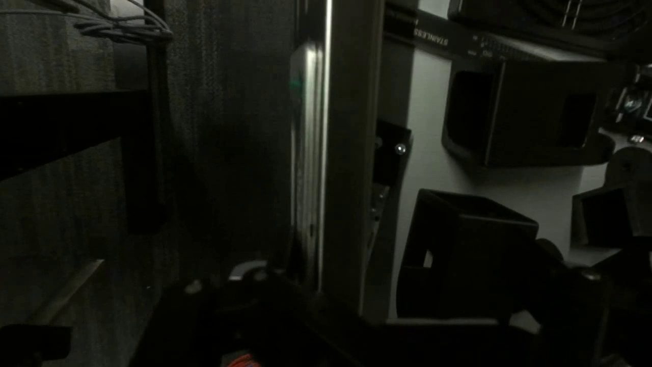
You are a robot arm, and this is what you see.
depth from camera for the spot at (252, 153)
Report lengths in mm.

1011 mm

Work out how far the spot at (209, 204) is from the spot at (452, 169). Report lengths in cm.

90.4 cm

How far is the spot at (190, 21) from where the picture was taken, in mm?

891 mm

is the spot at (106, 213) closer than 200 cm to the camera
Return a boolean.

True

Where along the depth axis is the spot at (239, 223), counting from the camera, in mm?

1061 mm

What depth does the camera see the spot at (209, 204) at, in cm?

102.6 cm

